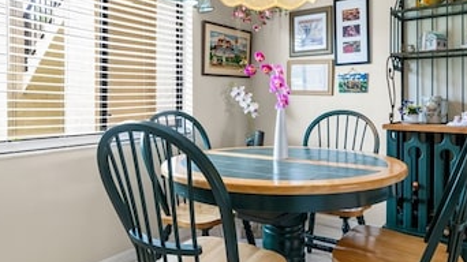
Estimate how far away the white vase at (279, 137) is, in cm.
190.1
